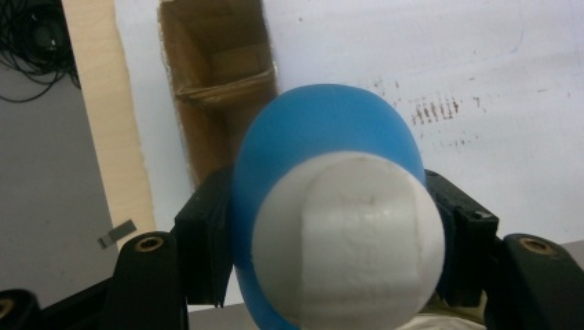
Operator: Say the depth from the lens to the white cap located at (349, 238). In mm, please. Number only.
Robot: 57
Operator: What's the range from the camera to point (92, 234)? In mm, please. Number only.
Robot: 1173
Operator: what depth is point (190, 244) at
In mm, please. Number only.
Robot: 74
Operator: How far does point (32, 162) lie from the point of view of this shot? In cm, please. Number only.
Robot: 116.8
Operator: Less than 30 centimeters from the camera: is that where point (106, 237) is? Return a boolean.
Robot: false
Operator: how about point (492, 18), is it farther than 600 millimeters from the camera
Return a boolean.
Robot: false
